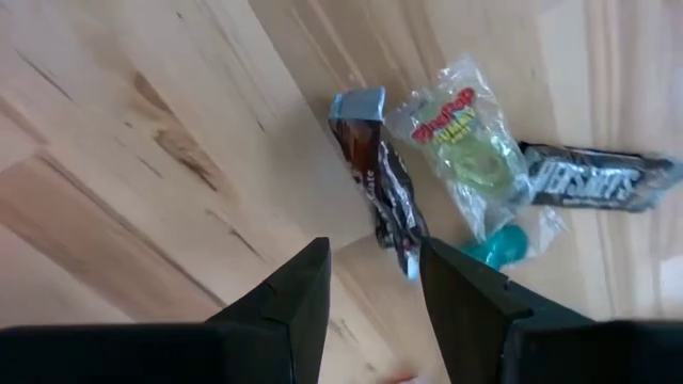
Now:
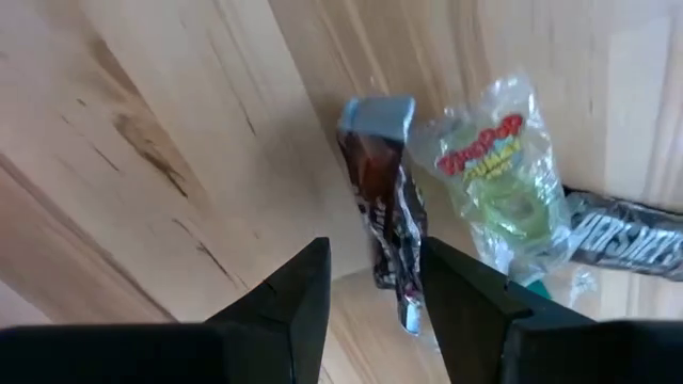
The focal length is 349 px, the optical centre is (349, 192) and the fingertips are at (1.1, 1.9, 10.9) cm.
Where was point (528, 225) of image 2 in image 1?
[493, 177]
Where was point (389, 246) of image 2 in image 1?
[384, 209]
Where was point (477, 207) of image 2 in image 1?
[449, 167]
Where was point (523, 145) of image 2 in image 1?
[477, 112]
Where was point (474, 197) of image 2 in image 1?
[445, 159]
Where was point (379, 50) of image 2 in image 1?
[353, 53]
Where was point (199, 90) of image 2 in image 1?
[216, 102]
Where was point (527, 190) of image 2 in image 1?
[486, 148]
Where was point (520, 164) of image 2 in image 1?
[477, 128]
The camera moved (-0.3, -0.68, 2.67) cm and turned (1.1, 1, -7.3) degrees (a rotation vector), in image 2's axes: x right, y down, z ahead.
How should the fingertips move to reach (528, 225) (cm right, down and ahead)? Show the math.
Match in image 1: (493, 177)
Lens distortion: small
Without the rotation = (493, 177) rotated by (-1.1, -1, 7.3) degrees = (486, 202)
Shift in x = 486 - 528 = -42 px
Pixels from centre = 486 - 349 = 137 px
Depth = (focal length * move right - pixels from centre * move ahead) / shift = (349 * (-0.3) - 137 * 2.67) / (-42) = (-104.7 - 365.79) / (-42) = -470.49 / (-42) = 11.2 cm
Right of the camera = (x - centre x) * depth / focal length = (528 - 349) * 11.2 / 349 = 5.7 cm
Down from the camera = (y - centre y) * depth / focal length = (225 - 192) * 11.2 / 349 = 1.1 cm
From the fingertips = (right, down, depth) - fingertips = (5.7, 1.1, 11.2) - (1.1, 1.9, 10.9) = (4.6, -0.8, 0.3) cm
If I closed now, would that point be between the fingertips? maybe
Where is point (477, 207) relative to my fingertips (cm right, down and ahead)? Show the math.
Match in image 1: (449, 167)
Lens distortion: small
Without the rotation = (449, 167) rotated by (-1.1, -1, 7.3) degrees = (444, 186)
Shift in x = 444 - 477 = -33 px
Pixels from centre = 444 - 349 = 95 px
Depth = (focal length * move right - pixels from centre * move ahead) / shift = (349 * (-0.3) - 95 * 2.67) / (-33) = (-104.7 - 253.65) / (-33) = -358.35 / (-33) = 10.9 cm
Right of the camera = (x - centre x) * depth / focal length = (477 - 349) * 10.9 / 349 = 4.0 cm
Down from the camera = (y - centre y) * depth / focal length = (207 - 192) * 10.9 / 349 = 0.5 cm
From the fingertips = (right, down, depth) - fingertips = (4.0, 0.5, 10.9) - (1.1, 1.9, 10.9) = (2.9, -1.4, 0.0) cm
If I closed now, would that point be between the fingertips? maybe
